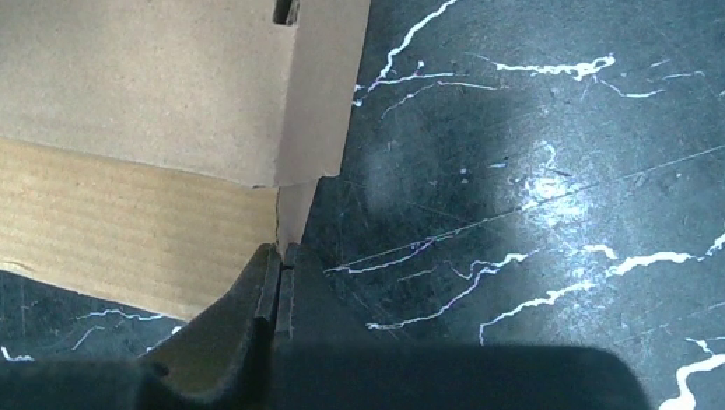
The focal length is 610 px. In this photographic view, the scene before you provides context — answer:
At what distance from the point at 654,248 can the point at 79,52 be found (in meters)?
0.138

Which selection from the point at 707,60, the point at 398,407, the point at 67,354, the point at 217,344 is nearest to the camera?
the point at 398,407

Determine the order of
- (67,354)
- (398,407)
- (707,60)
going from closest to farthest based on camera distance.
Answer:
1. (398,407)
2. (707,60)
3. (67,354)

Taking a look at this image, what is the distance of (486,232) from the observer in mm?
158

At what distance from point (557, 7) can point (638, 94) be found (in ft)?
0.093

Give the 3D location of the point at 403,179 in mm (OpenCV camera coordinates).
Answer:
(10, -7, 160)

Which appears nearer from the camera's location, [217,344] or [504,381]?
[504,381]

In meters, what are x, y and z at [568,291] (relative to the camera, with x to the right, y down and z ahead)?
(0.051, 0.022, 0.156)

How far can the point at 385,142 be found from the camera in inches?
6.28

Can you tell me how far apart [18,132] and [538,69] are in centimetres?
12.0

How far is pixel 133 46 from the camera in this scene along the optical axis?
0.114 meters

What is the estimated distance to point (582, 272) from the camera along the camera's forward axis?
0.510 feet

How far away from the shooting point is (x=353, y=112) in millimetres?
160

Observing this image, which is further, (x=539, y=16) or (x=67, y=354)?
(x=67, y=354)

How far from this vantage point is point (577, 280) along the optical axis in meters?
0.156

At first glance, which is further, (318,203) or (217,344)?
(318,203)

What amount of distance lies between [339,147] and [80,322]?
9.9 cm

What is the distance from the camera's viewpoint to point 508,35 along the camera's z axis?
0.497ft

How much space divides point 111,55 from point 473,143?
0.089m

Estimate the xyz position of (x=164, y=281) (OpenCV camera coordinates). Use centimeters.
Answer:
(-5.2, 2.0, 15.7)

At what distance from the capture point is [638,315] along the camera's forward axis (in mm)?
154

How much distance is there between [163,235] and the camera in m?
0.156

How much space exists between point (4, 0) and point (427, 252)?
0.114 meters
